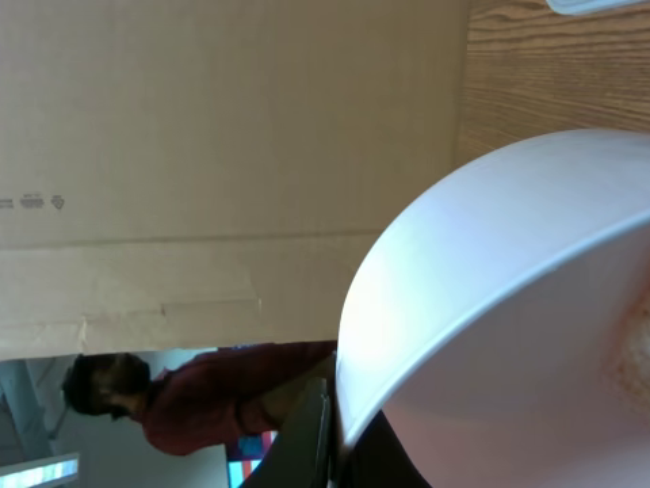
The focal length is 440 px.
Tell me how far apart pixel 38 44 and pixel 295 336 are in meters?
0.417

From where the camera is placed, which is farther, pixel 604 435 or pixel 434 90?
pixel 434 90

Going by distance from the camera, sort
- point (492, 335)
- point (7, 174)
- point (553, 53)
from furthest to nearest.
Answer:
point (7, 174) > point (553, 53) > point (492, 335)

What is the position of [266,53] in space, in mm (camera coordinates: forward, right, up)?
(446, -59, 193)

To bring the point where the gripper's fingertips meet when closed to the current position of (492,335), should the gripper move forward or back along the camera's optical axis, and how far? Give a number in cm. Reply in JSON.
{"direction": "forward", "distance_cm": 2.4}

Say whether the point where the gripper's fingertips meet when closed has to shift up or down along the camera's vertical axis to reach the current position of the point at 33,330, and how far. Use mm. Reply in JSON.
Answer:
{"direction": "down", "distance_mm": 65}

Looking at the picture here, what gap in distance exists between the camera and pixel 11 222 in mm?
466

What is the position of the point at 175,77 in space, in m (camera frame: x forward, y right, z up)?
(0.442, -0.149, 0.165)

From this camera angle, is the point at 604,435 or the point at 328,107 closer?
the point at 604,435

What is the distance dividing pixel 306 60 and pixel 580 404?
41.4cm

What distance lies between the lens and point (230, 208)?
501 millimetres

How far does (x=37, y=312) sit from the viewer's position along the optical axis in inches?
19.97

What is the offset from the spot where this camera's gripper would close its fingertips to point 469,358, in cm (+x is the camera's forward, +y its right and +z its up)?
(2.6, 3.8, 0.2)

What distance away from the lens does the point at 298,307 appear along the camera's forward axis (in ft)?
1.847

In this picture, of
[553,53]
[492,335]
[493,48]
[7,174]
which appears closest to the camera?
[492,335]

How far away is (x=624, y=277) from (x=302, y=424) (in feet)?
0.327

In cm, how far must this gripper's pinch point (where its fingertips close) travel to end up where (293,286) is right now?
45.8

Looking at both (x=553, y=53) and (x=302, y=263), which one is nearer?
(x=553, y=53)

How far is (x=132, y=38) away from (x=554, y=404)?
0.457 metres

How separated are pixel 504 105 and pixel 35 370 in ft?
11.486

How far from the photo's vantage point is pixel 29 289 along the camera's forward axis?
1.626 feet

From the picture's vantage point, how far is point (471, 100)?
46.1 cm

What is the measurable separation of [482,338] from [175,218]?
0.433 metres

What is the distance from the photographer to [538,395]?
0.133 metres

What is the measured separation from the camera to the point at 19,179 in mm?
453

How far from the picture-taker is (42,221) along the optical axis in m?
0.472

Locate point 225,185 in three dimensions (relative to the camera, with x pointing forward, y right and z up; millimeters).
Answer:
(490, -109, 65)
